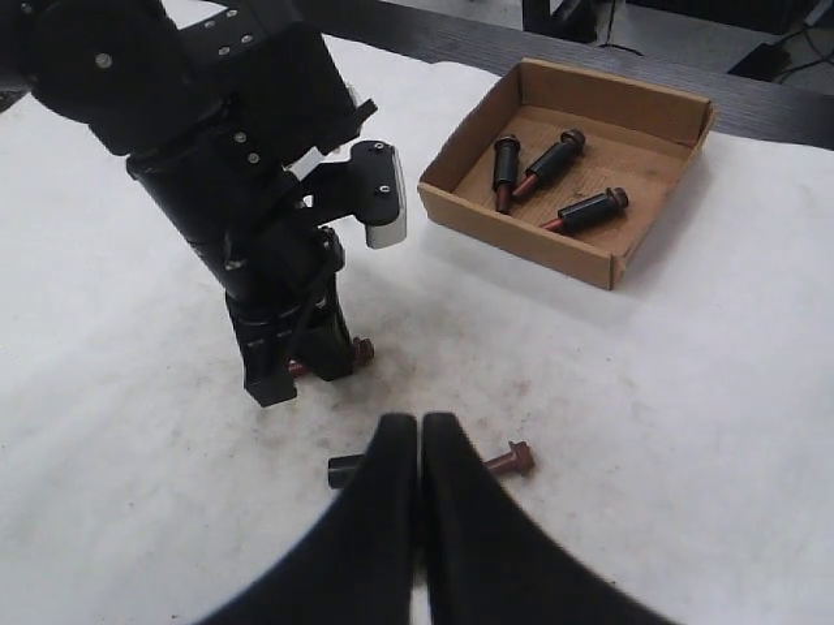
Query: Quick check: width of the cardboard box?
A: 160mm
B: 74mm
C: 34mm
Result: A: 160mm
